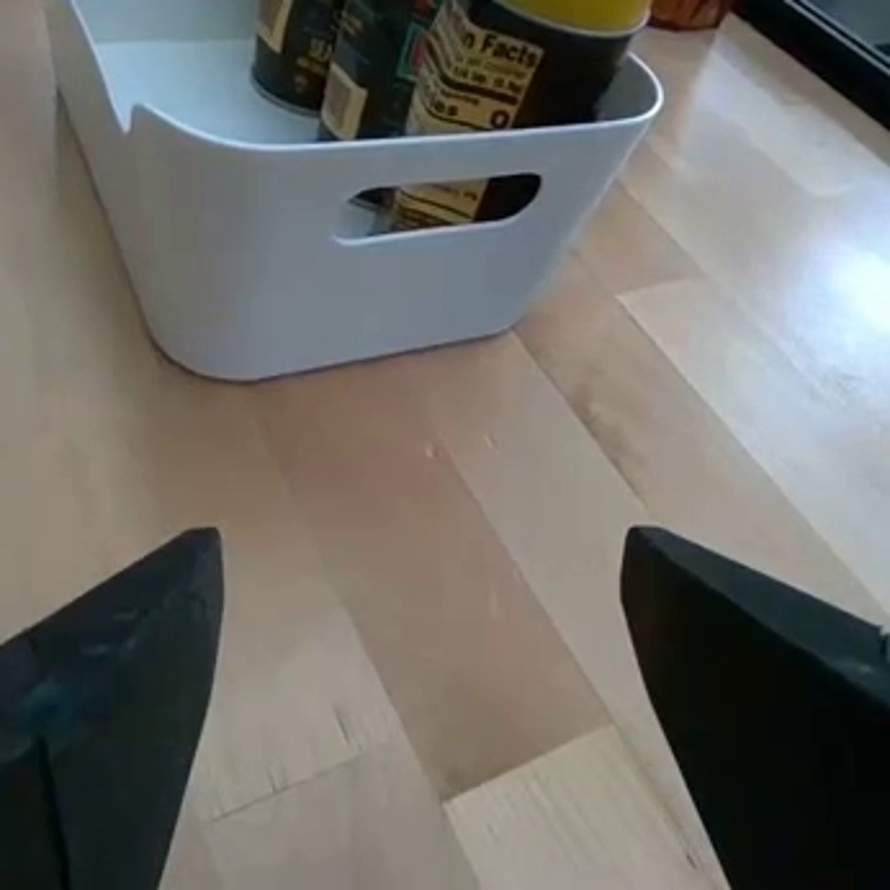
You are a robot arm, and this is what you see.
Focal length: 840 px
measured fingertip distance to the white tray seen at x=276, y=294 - 4 inches
